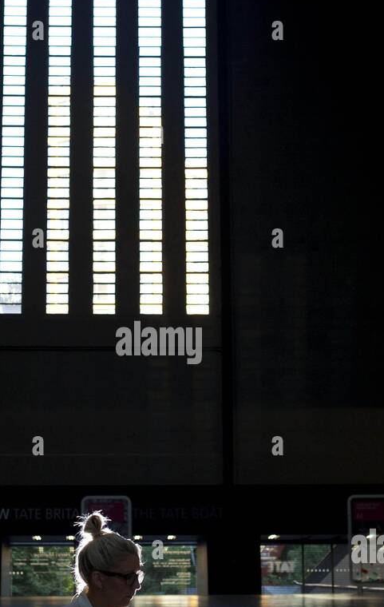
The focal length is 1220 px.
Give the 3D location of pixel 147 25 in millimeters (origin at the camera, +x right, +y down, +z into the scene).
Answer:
(-1382, -8529, 38087)

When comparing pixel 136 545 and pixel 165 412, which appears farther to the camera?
pixel 165 412

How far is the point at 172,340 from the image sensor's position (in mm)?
36562

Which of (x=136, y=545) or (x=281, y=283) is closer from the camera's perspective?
(x=136, y=545)

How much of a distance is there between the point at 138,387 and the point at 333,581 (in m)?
8.44

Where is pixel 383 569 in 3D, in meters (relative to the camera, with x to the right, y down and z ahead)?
(4.75, 6.57, 30.02)

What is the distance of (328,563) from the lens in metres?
37.2

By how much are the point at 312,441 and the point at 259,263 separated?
5.57 meters

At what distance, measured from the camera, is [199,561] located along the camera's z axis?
36.5 metres

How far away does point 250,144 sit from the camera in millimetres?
37815

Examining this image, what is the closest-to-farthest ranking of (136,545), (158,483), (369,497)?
(136,545) → (369,497) → (158,483)

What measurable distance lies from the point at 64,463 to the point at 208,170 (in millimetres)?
9918

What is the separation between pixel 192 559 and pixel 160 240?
9.72 meters

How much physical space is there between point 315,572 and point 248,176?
40.3ft

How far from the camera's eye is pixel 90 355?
119ft

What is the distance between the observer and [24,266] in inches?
1433

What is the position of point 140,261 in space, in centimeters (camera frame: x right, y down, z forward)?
(-156, -125, 3672)

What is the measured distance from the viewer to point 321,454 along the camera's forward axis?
36221 millimetres

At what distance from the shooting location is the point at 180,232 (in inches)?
1458

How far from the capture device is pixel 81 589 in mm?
4876

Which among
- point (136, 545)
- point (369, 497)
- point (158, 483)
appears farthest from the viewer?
point (158, 483)

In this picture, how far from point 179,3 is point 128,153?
5.08 m

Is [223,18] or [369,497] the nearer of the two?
[369,497]
